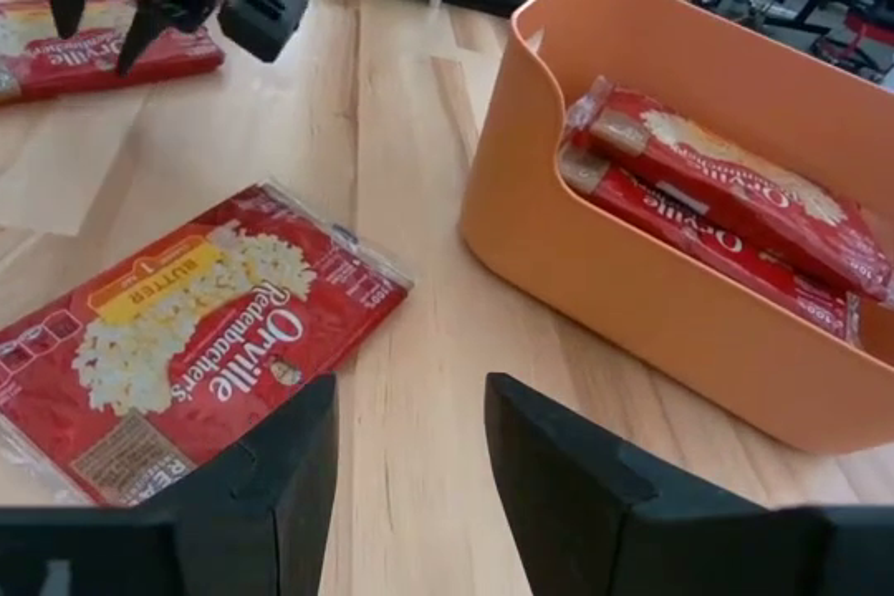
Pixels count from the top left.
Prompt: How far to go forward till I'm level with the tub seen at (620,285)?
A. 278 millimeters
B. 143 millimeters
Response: B

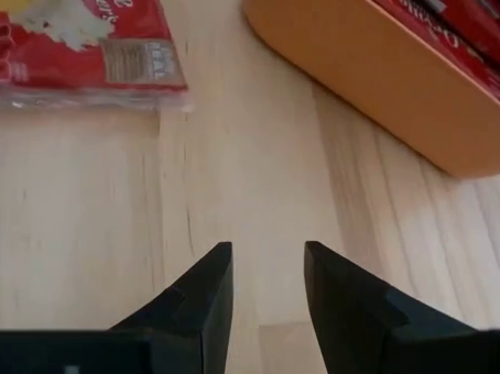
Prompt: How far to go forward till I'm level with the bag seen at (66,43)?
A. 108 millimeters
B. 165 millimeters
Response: A

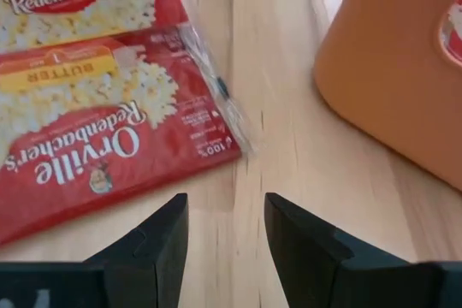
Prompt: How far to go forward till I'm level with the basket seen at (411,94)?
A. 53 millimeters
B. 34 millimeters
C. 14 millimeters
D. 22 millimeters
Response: A

